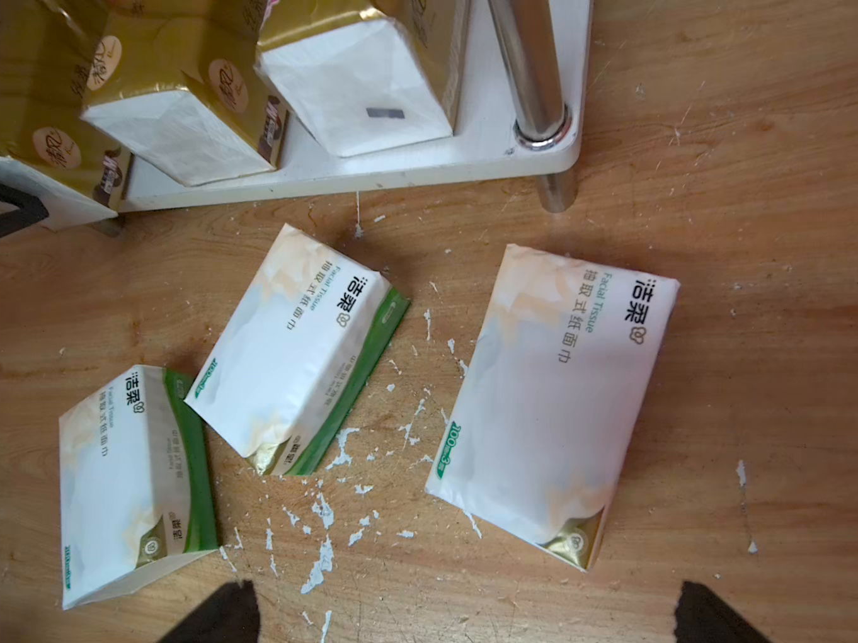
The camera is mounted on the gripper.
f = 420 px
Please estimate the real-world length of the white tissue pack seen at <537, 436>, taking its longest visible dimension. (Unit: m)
0.13 metres

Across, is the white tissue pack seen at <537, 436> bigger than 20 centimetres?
Nope

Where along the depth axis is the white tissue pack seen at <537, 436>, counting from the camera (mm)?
202 millimetres

